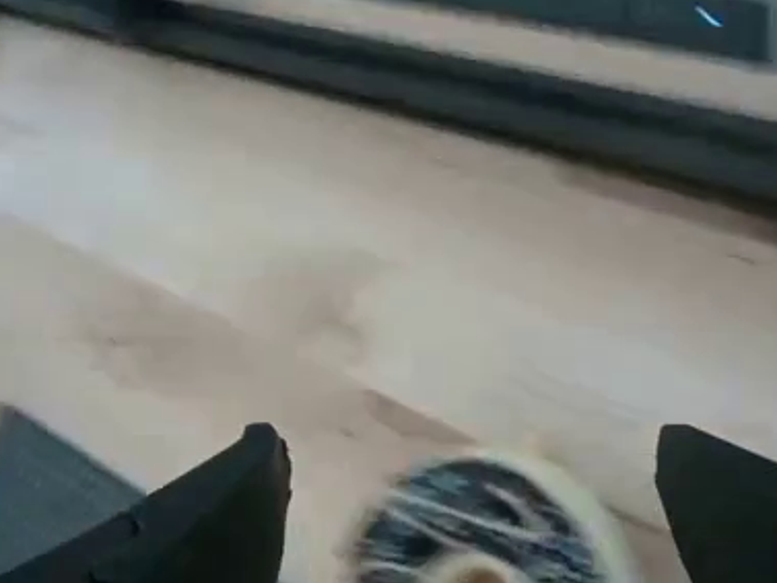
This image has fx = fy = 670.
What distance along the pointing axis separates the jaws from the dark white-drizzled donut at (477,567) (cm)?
4.7 centimeters
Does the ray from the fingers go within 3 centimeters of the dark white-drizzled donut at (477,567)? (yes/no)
no
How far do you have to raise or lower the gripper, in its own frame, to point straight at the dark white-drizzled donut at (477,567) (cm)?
down 6.2 centimeters
